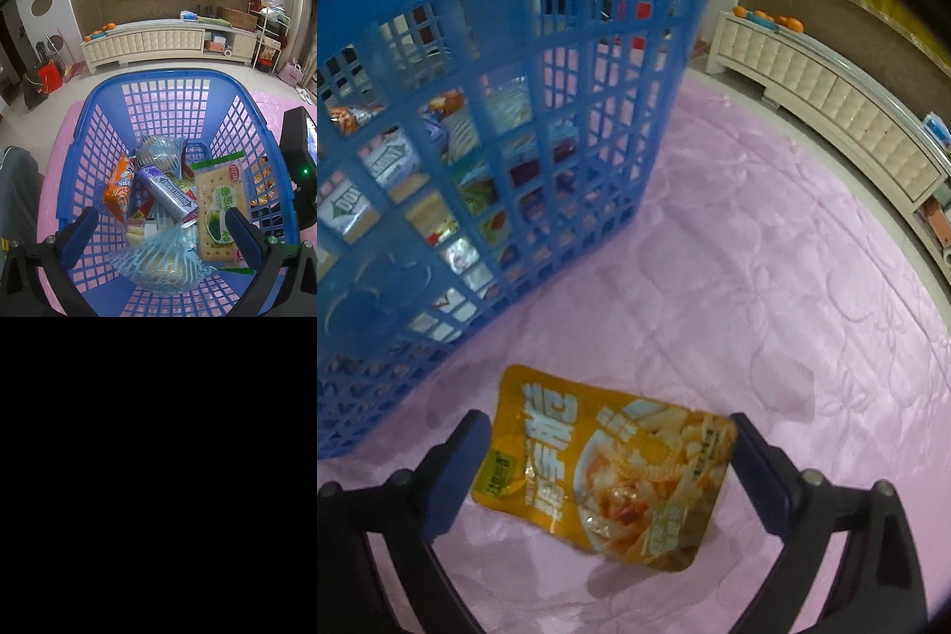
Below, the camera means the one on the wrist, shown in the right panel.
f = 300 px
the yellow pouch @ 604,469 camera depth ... 9 centimeters
